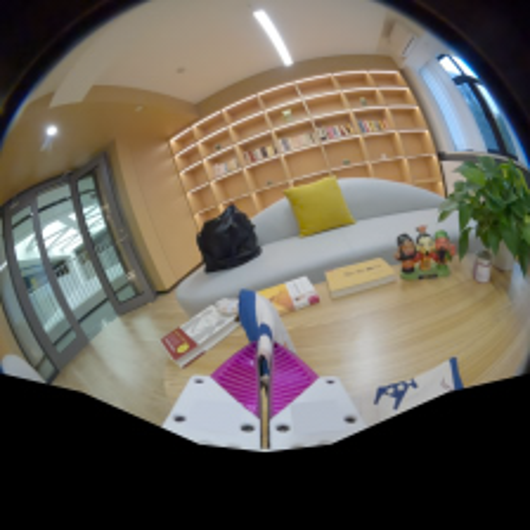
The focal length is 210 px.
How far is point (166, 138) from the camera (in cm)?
260.1
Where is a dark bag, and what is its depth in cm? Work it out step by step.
Pixel: (228, 240)
Opposite edges: (199, 247), (255, 228)
Span in pixels = sqrt((255 - 199)^2 + (247 - 228)^2) = 59 px
True span: about 36.7 cm
Depth = focal length * true span / span in pixels = 210 * 36.7 / 59 = 130.6 cm
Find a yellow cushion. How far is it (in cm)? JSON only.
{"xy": [318, 207], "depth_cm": 136.2}
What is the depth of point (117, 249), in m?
2.245
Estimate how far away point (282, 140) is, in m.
2.567
